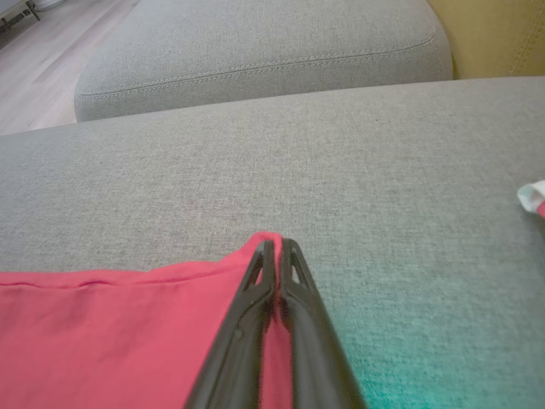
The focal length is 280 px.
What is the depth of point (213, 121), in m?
0.217
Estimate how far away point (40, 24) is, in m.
2.045
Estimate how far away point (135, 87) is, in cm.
37.2
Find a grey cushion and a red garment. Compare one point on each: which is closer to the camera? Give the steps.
Grey cushion: at (194, 53), depth: about 36.2 cm
Red garment: at (83, 338), depth: about 11.6 cm
Compare the depths: 11.6 < 36.2
Closer to the camera: red garment
